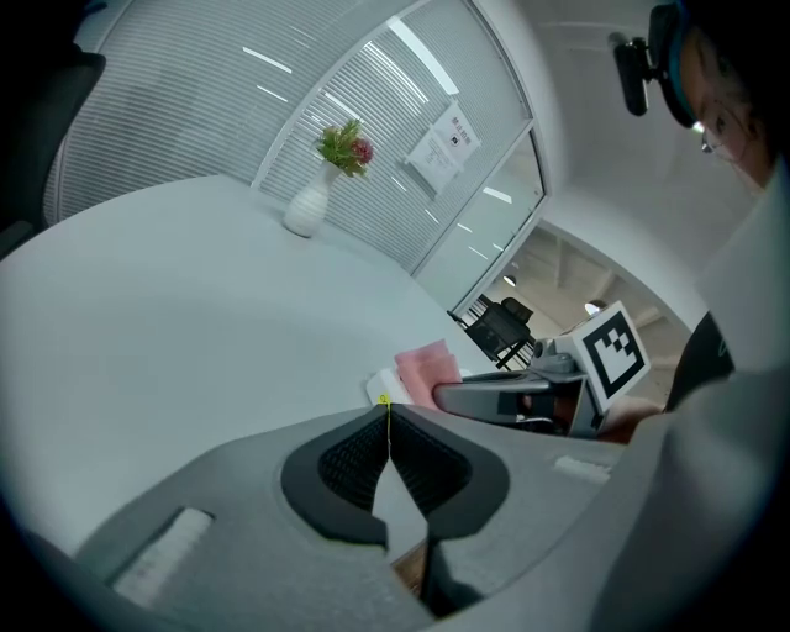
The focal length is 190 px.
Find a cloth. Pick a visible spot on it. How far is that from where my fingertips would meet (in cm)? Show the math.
Where the fingertips would meet: pixel (406, 399), depth ≈ 11.0 cm
Cloth: pixel (424, 367), depth ≈ 18.4 cm
Ahead = object depth - fingertip depth = 18.4 - 11.0 = 7.4 cm
Right of the fingertips ≈ 2.2 cm
Down from the fingertips ≈ 0.1 cm
Total distance = √(ahead² + right² + down²) = √(7.4² + 2.2² + 0.1²) = 7.7 cm
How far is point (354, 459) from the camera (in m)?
0.069
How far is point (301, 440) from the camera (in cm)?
6.2
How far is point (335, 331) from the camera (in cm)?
23.4
